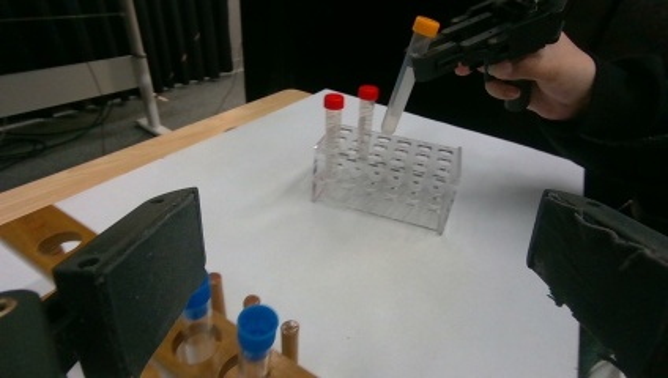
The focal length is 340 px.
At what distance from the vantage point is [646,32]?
94.1cm

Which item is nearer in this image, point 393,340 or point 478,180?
point 393,340

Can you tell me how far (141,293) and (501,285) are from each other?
13.13 inches

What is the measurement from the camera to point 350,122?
61.5 centimetres

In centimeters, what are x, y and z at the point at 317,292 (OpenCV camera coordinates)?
(-1.3, 9.1, 30.0)

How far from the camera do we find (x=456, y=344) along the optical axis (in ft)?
0.882

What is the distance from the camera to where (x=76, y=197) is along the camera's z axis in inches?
14.90

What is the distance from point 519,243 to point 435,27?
0.809ft

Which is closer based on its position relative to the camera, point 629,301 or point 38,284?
point 629,301

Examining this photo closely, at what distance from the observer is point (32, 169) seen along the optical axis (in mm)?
1474

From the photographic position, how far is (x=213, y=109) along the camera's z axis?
2144 mm

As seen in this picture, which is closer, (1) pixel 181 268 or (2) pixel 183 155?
(1) pixel 181 268

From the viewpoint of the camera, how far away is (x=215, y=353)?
0.531ft

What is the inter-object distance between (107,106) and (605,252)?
246.2cm

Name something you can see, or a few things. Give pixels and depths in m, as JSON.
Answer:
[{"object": "tilted orange-capped tube", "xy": [405, 71], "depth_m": 0.316}]

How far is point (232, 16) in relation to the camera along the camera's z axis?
2.554 metres

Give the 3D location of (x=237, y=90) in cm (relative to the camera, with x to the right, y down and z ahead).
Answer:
(-67.7, -69.8, 242.1)

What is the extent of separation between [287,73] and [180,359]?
1.610 metres
